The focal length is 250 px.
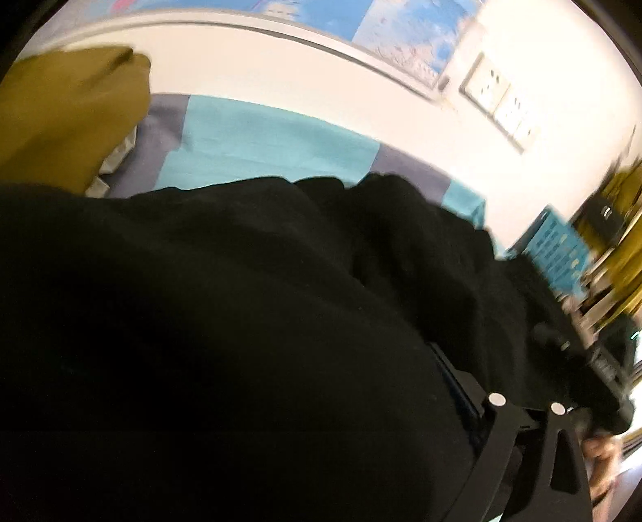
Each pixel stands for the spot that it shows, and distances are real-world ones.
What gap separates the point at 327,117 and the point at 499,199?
435 millimetres

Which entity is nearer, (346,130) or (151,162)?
(151,162)

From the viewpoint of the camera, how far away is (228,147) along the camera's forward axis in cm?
24.2

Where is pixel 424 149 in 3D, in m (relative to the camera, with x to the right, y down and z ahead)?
(0.156, -0.171, 0.331)

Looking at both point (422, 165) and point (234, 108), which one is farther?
point (422, 165)

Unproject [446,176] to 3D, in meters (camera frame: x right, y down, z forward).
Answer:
(0.212, -0.146, 0.371)

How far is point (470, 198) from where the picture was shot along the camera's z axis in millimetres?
417

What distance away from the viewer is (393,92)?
25.9 centimetres

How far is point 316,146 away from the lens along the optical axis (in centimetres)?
28.0

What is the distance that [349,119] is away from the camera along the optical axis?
27.9cm

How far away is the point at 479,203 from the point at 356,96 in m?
0.34

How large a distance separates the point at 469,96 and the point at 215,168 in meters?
0.36

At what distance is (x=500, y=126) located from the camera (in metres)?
0.31

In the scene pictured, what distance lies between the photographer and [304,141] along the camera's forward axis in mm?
272

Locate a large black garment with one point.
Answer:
(245, 331)

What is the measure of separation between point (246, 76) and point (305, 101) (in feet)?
0.25

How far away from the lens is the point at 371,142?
29.9 cm

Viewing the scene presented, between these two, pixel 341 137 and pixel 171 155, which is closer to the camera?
pixel 171 155
